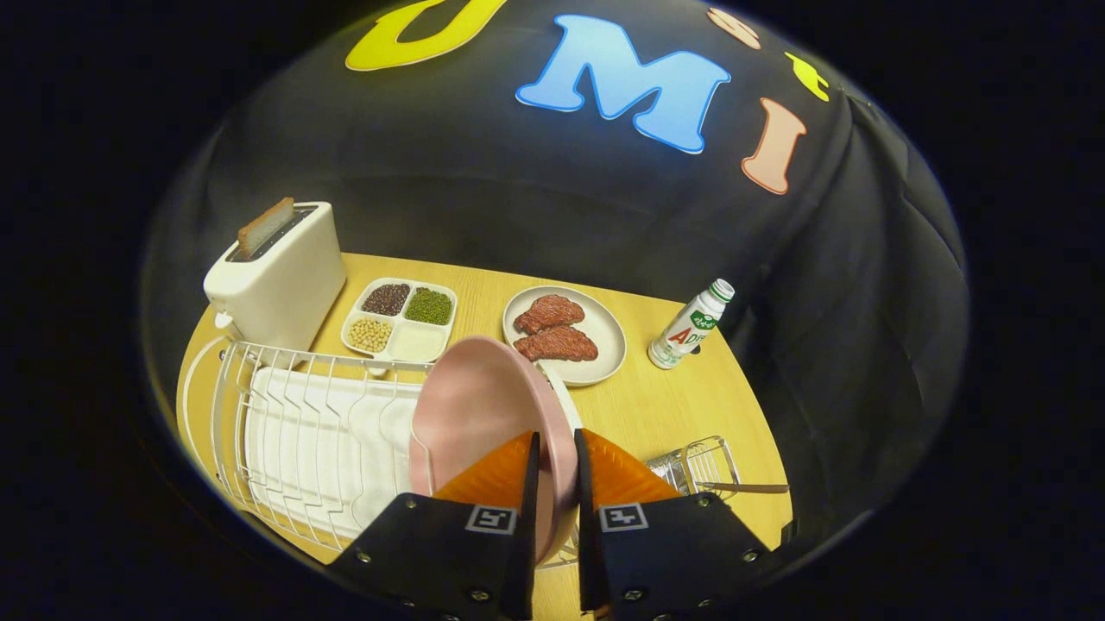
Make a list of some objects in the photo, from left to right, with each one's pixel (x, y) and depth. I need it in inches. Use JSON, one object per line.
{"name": "white divided tray", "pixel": [409, 341], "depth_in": 13.6}
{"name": "raw steak", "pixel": [546, 311], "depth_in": 18.2}
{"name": "raw steak", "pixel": [559, 341], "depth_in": 16.7}
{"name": "white plate", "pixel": [599, 323], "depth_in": 19.7}
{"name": "white bottle", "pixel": [693, 323], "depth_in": 15.8}
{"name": "metal wire basket", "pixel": [710, 459], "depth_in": 13.8}

